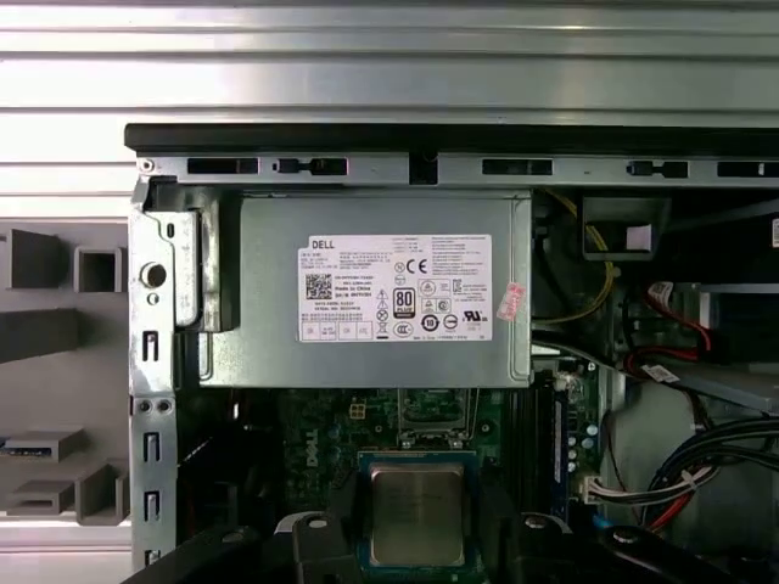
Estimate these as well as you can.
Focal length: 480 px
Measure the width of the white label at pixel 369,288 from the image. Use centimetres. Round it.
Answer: 4 cm
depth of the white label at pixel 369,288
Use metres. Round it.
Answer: 0.19 m
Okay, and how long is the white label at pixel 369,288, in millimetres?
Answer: 77 mm
